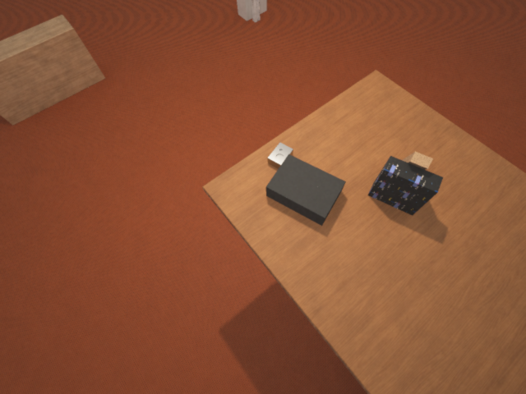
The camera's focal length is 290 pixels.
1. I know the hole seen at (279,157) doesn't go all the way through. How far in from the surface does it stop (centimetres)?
0.3
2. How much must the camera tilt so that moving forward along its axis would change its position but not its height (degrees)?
64
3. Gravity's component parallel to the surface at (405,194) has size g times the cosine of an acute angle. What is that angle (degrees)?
0
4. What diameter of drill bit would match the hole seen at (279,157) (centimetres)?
2.4
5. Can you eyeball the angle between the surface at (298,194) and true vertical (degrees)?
90
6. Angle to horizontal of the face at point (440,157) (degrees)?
0
